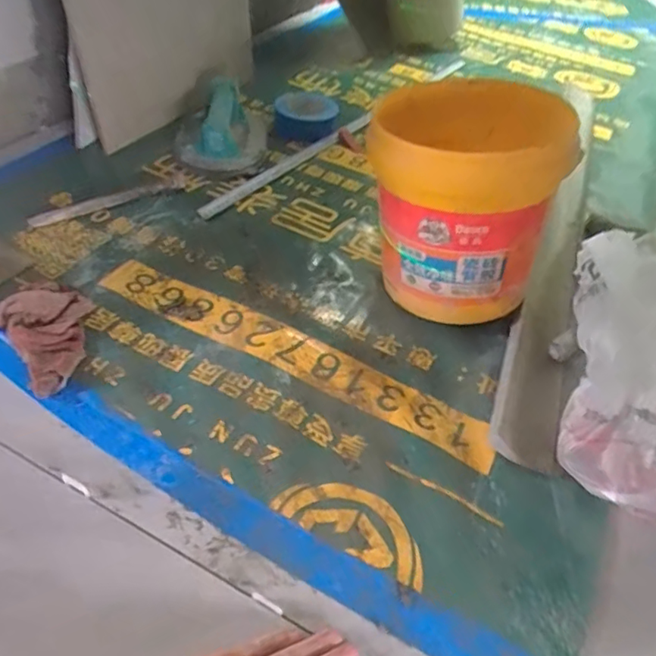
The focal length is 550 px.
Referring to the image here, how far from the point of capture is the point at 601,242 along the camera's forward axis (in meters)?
0.57

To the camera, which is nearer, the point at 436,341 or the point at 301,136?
the point at 436,341

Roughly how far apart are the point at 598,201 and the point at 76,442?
1.01 meters

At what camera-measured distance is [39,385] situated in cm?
62.4

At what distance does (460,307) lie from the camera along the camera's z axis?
0.73 m

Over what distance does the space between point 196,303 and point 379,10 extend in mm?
1161

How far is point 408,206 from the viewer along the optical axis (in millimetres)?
676

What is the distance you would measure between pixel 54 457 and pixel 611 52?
75.39 inches

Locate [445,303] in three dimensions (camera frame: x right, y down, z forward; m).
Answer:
(0.155, -0.033, 0.730)

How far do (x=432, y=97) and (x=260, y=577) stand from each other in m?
0.61

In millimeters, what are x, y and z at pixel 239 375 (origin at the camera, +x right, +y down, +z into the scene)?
(-105, 57, 664)

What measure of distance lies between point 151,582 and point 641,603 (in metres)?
0.46

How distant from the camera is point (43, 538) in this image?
0.52 m

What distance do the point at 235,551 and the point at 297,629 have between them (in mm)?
93

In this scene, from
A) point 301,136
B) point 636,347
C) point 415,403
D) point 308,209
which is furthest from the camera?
point 301,136

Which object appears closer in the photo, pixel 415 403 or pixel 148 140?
pixel 415 403

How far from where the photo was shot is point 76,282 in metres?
0.77

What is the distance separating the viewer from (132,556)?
0.52 m

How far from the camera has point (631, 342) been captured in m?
0.53

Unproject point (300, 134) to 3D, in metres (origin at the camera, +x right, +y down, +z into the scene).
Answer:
(-0.054, -0.381, 1.095)

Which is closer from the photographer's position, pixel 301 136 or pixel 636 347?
pixel 636 347

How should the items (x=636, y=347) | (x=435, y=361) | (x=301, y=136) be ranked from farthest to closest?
(x=301, y=136) > (x=435, y=361) > (x=636, y=347)

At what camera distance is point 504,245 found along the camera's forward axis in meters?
0.66
